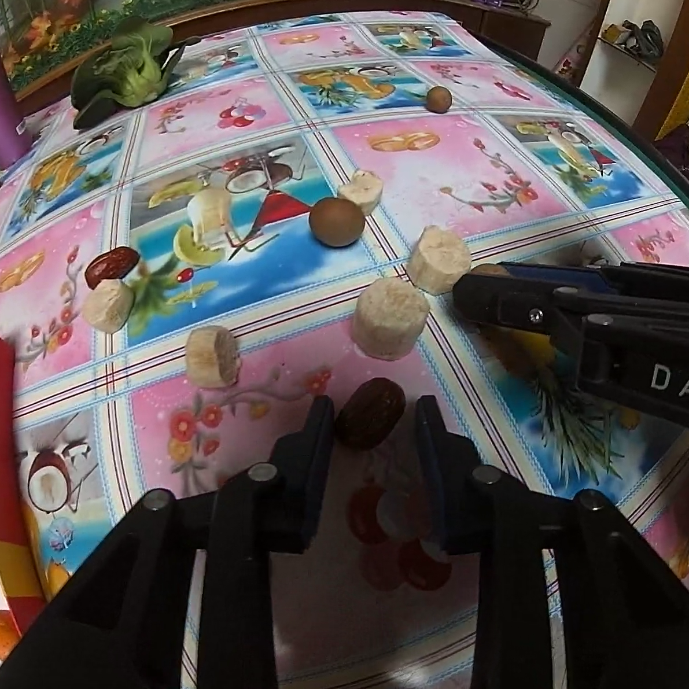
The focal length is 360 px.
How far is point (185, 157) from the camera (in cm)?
20.8
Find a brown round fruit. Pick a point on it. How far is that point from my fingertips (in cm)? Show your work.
Where the fingertips would meet: pixel (371, 411), depth ≈ 13.1 cm
Brown round fruit: pixel (335, 220), depth ≈ 15.5 cm
Forward = object depth − fingertip depth = 15.5 − 13.1 = 2.4 cm
Right of the fingertips ≈ -1.6 cm
Down from the fingertips ≈ -7.9 cm
Total distance = √(forward² + right² + down²) = √(2.4² + (-1.6)² + (-7.9)²) = 8.4 cm
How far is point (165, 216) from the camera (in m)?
0.18
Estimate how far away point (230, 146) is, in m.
0.21
